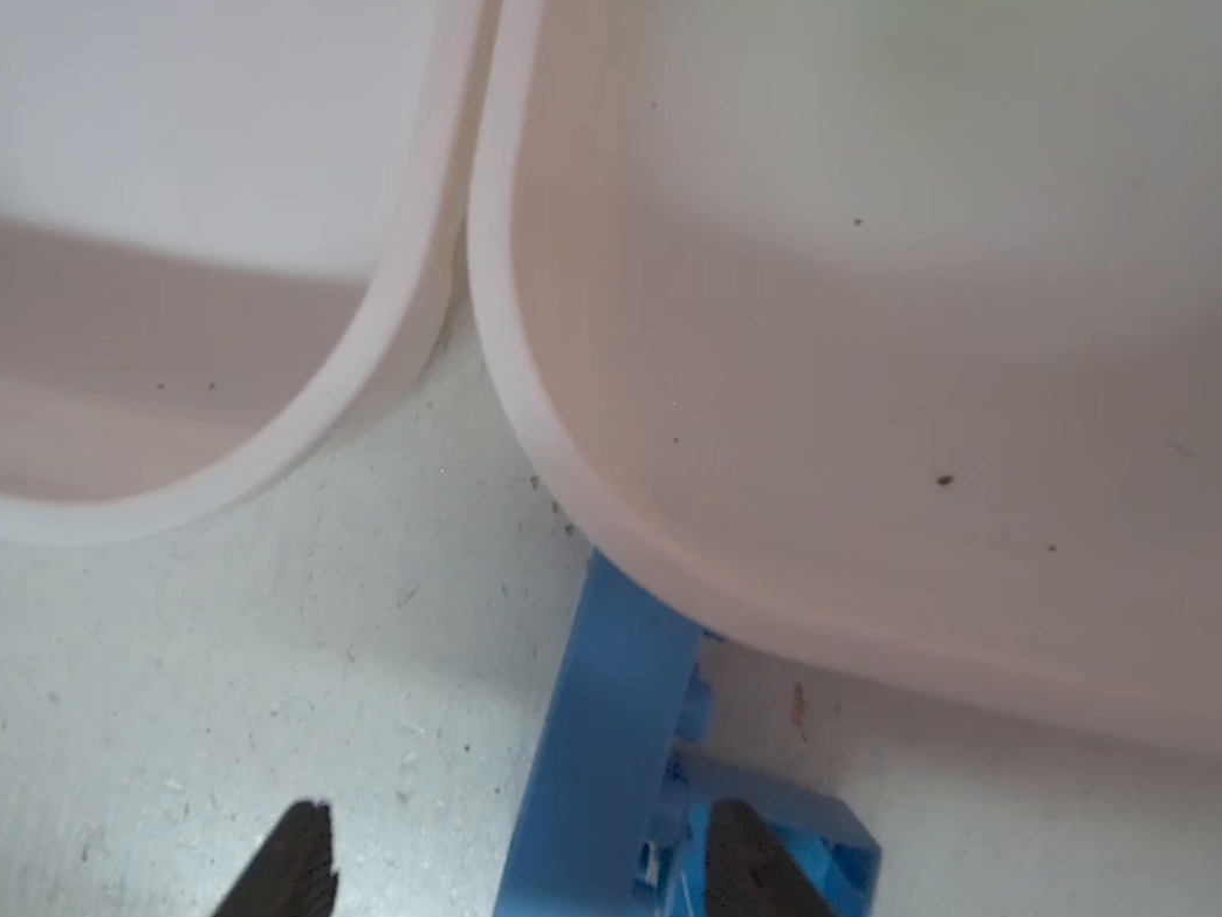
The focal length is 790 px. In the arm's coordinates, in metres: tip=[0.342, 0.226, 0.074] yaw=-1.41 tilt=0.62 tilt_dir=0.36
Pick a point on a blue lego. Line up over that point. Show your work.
Blue lego: pixel (612, 746)
Going straight down, the gripper lands at: (530, 757)
Error right in the picture ≈ 0.012 m
Error up in the picture ≈ 0.002 m
Picture right, in the arm's axes = (cos(yaw), sin(yaw)) = (cos(-1.41), sin(-1.41)) = (0.160, -0.987)
Picture up, in the arm's axes = (-sin(yaw), cos(yaw)) = (0.987, 0.160)
Move = error right × picture right + error up × picture up = 0.012 × (0.160, -0.987) + 0.002 × (0.987, 0.160) = (0.004, -0.012) m
Target = tip + move = (0.342, 0.226) + (0.004, -0.012) = (0.346, 0.214) m
Distance to move = √(0.004² + (-0.012)²) = 0.013 m
Already lined up (within 0.02 m)? 0.013 < 0.02, so yes
